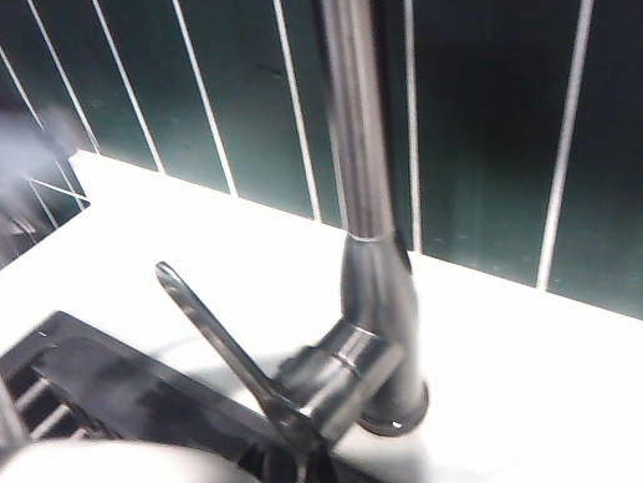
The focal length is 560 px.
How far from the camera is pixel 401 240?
0.850 feet

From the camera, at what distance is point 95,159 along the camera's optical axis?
50.6 cm

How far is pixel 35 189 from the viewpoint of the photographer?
62.8cm

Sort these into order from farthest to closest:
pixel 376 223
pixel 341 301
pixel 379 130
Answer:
pixel 341 301 → pixel 376 223 → pixel 379 130

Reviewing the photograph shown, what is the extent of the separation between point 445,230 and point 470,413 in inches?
4.32

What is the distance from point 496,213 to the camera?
30.8cm

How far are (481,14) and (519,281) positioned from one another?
15.6cm

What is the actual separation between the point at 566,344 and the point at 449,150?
130mm

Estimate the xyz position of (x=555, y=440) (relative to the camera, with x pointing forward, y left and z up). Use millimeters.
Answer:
(312, -131, -111)

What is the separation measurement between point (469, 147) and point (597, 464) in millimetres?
183

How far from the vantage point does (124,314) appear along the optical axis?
43.2 cm

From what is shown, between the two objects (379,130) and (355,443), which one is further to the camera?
(355,443)

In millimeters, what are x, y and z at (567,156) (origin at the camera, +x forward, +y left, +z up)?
(266, -117, 41)

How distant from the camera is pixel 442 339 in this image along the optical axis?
37.5cm

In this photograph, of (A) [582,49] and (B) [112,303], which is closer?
(A) [582,49]

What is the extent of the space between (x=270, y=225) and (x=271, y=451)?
0.504 ft

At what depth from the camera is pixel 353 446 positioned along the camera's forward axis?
32.6 cm

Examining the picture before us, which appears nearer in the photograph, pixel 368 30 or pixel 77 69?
pixel 368 30

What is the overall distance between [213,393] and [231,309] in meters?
0.074

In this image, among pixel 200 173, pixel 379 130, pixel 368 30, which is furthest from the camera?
pixel 200 173

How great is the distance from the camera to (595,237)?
0.282 meters

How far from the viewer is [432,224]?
33.9cm

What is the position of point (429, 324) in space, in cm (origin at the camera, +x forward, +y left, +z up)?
(37.2, -7.2, -5.5)
